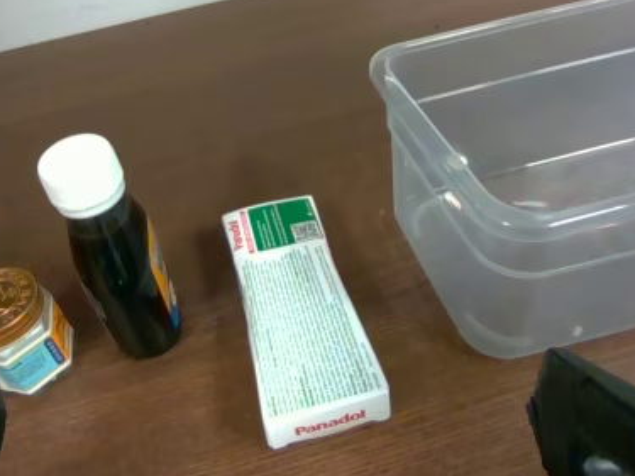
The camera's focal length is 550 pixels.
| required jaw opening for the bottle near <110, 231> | 3.5 centimeters |
